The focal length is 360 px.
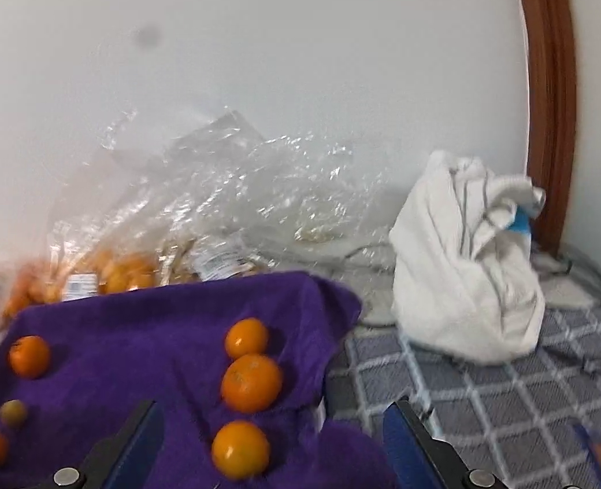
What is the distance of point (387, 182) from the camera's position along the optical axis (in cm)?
38.7

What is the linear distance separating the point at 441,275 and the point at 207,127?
315 millimetres

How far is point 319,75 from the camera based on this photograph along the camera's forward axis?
1.326ft

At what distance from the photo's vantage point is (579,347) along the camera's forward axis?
24.1 cm

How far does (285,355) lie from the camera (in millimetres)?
261

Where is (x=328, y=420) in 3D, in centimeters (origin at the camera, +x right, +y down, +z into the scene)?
(1.7, 9.7, 18.1)

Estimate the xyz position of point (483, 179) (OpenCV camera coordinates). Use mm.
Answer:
(158, -62, 278)

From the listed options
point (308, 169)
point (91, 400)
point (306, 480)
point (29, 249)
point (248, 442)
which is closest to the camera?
point (306, 480)

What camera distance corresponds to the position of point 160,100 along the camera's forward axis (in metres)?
0.392

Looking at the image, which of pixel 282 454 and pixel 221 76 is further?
pixel 221 76

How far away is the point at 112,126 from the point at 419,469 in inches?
18.42

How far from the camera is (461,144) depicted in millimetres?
453

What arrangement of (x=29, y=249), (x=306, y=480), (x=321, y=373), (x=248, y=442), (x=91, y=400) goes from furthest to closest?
(x=29, y=249)
(x=91, y=400)
(x=321, y=373)
(x=248, y=442)
(x=306, y=480)

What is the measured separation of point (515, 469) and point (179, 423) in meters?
0.231

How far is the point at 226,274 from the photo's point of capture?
1.136 feet

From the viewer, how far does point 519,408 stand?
0.200m

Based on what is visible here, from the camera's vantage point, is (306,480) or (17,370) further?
(17,370)

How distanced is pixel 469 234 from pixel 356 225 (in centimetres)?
15.2

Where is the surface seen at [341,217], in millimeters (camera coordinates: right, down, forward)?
(45, -31, 397)

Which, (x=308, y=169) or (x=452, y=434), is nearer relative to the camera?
(x=452, y=434)

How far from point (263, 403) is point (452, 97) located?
1.440ft

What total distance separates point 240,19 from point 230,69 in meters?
0.067

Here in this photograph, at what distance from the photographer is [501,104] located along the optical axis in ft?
1.409
